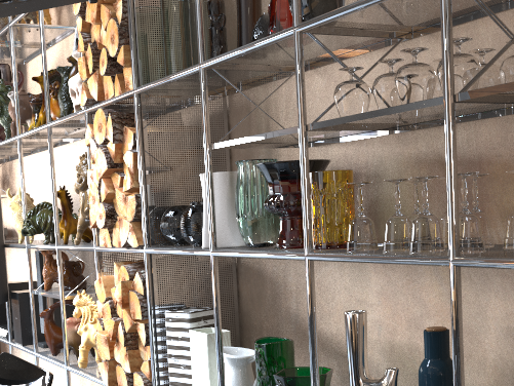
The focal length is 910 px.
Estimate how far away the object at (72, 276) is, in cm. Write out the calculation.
Opposite edges: (69, 259), (69, 291)
True size ≈ 15.7 cm
Size in pixels = 291 − 259 = 32 px
Depth = focal length × true size / size in pixels = 910 × 15.7 / 32 = 446.5 cm
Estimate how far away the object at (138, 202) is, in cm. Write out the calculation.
Opposite edges: (116, 196), (190, 200)
True size ≈ 27.6 cm
Size in pixels = √((190 − 116)² + (200 − 196)²) = 74 px
Depth = focal length × true size / size in pixels = 910 × 27.6 / 74 = 339.4 cm
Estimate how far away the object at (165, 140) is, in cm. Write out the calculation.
Opposite edges: (124, 139), (200, 136)
True size ≈ 28.9 cm
Size in pixels = √((200 − 124)² + (139 − 136)²) = 76 px
Depth = focal length × true size / size in pixels = 910 × 28.9 / 76 = 346.0 cm
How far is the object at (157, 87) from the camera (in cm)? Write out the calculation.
Opposite edges: (114, 88), (188, 88)
True size ≈ 28.4 cm
Size in pixels = 188 − 114 = 74 px
Depth = focal length × true size / size in pixels = 910 × 28.4 / 74 = 349.2 cm
